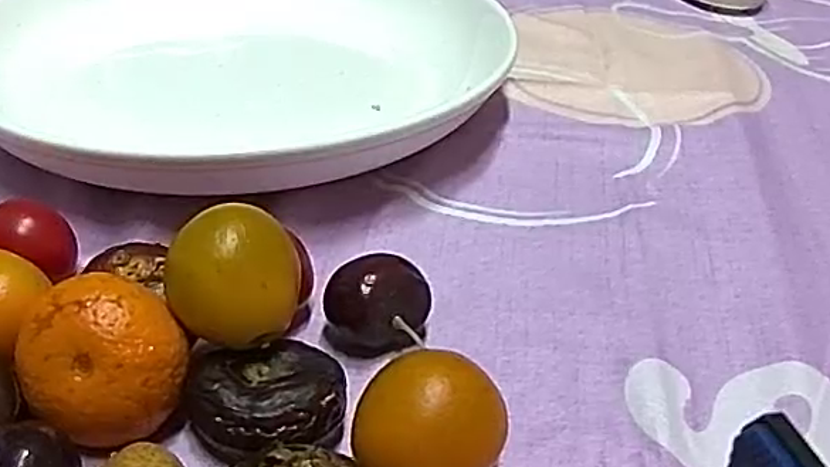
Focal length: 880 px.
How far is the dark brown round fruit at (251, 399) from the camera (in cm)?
22.1
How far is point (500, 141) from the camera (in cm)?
36.5
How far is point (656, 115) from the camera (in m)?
0.389
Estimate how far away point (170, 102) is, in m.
0.376
